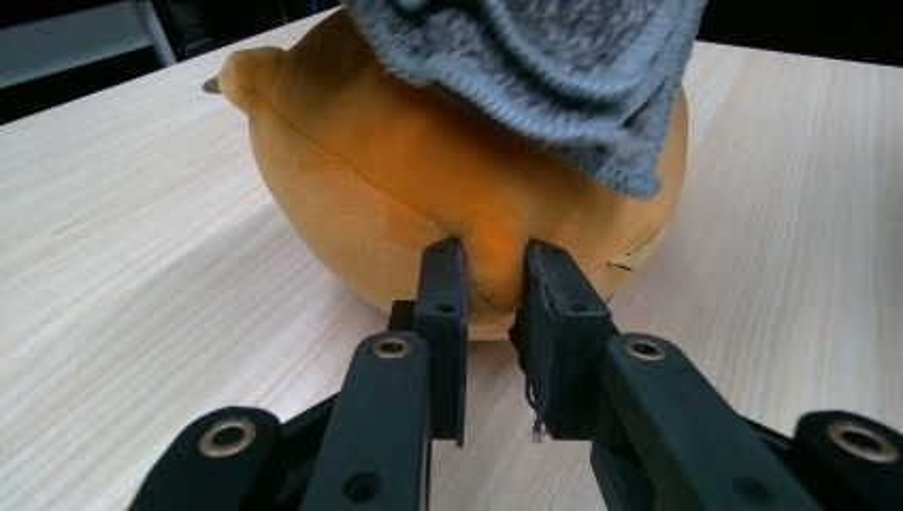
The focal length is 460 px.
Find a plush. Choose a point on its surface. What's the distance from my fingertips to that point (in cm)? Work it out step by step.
Where the fingertips would meet: at (491, 286), depth ~ 11.4 cm
Plush: at (397, 173), depth ~ 10.1 cm
Forward = object depth - fingertip depth = 10.1 - 11.4 = -1.3 cm
Right of the fingertips ~ -2.2 cm
Down from the fingertips ~ -2.5 cm
Total distance = sqrt(forward**2 + right**2 + down**2) = sqrt((-1.3)**2 + (-2.2)**2 + (-2.5)**2) = 3.6 cm
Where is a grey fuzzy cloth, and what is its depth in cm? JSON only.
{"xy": [565, 67], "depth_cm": 9.0}
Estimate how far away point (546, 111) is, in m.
0.09
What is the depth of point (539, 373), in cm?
8.1
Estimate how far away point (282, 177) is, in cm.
12.3
